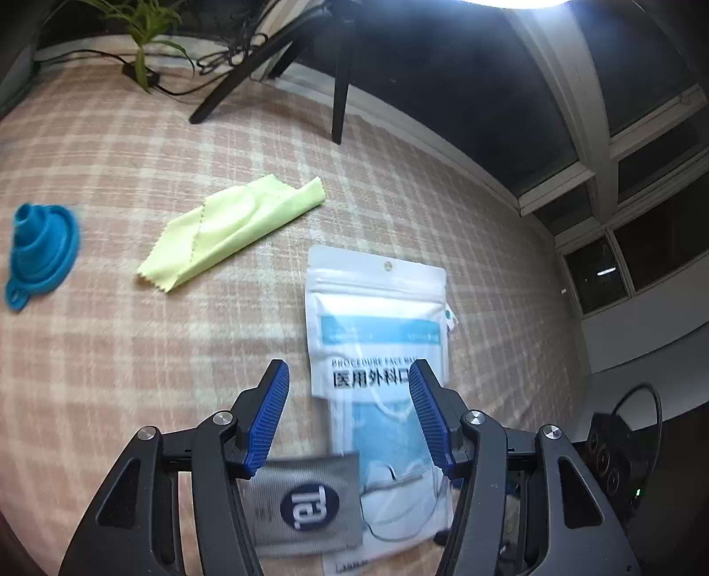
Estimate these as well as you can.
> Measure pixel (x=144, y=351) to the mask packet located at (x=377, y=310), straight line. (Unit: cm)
15 cm
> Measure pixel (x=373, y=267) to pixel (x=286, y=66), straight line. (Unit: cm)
29 cm
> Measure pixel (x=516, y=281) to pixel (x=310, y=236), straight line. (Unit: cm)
46 cm
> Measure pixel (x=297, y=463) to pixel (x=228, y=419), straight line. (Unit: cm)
8 cm
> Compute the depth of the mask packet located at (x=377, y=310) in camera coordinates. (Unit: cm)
19 cm
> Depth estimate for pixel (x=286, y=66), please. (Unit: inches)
10 in
